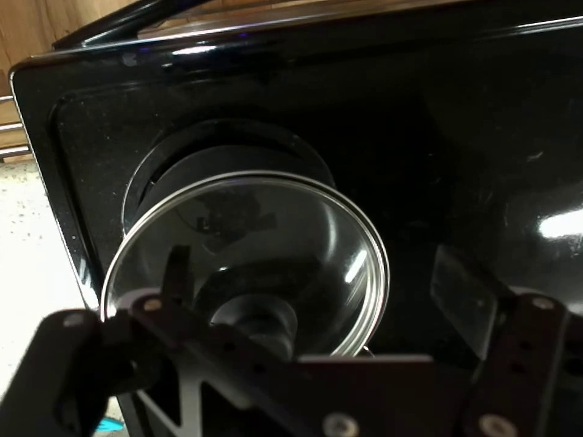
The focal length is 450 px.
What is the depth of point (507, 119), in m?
0.369
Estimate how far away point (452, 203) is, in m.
0.400
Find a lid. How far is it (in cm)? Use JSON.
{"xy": [280, 237], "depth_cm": 37.7}
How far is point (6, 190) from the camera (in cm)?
40.9
